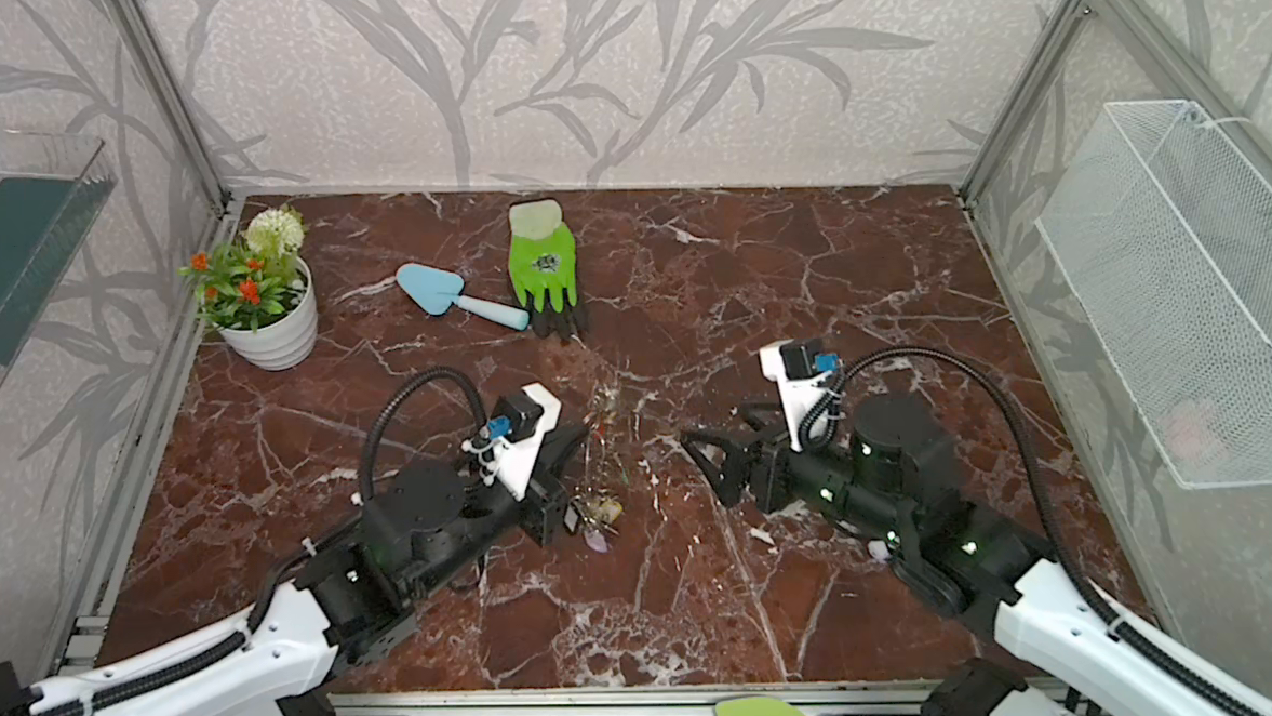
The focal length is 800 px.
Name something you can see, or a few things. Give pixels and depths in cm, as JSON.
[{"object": "white wire mesh basket", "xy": [1233, 370], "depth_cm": 77.8}, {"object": "green black garden glove", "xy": [543, 246], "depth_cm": 115.3}]
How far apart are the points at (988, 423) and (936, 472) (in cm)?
48.4
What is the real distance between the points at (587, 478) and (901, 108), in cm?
76.6
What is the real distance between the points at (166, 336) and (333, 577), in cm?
66.1
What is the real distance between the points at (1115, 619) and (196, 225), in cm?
120.4
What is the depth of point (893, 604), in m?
0.851
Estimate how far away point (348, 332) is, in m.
1.070
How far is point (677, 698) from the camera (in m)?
0.804
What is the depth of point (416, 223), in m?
1.199
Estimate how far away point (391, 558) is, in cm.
56.5
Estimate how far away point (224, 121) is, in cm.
116.6
